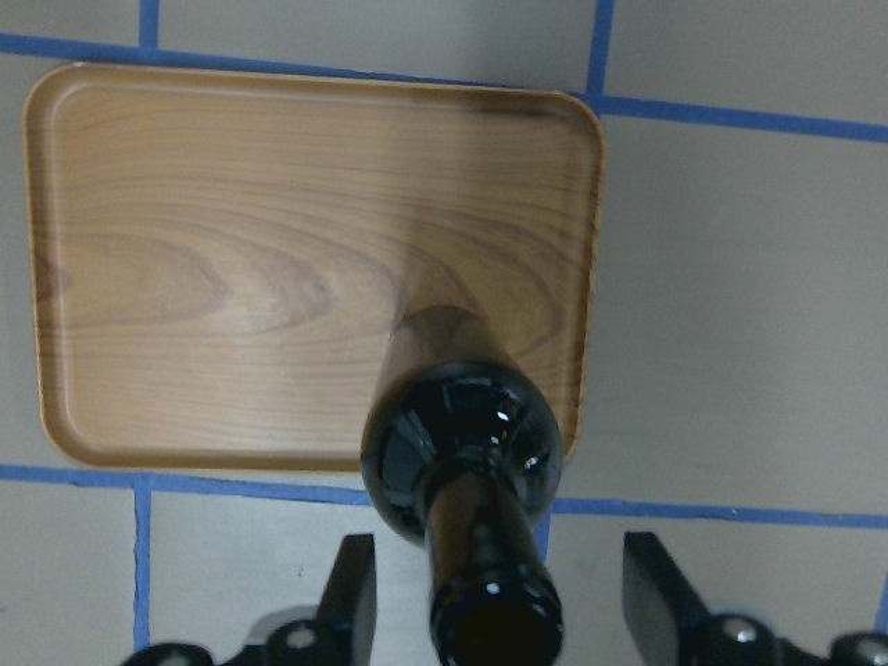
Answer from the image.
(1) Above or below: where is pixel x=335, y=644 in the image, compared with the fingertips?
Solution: below
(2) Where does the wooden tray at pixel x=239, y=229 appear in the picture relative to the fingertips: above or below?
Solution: above
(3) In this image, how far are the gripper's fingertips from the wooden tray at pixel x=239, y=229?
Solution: ~10.4 in
